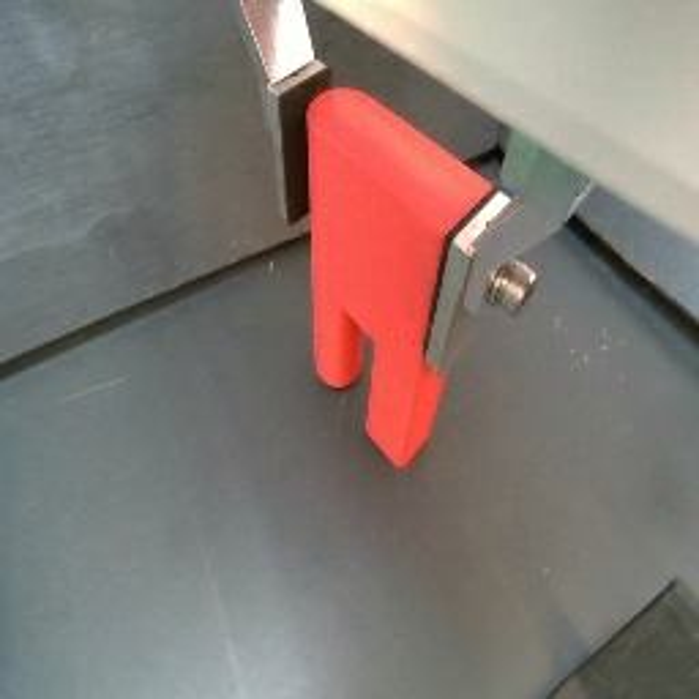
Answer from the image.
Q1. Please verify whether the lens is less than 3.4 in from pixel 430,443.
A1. No.

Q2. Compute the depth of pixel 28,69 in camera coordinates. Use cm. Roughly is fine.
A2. 21

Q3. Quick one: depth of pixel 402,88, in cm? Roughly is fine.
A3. 27

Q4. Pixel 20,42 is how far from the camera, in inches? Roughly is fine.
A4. 8

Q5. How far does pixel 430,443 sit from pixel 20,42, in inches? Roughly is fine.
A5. 10

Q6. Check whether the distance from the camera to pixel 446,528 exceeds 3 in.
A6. Yes.

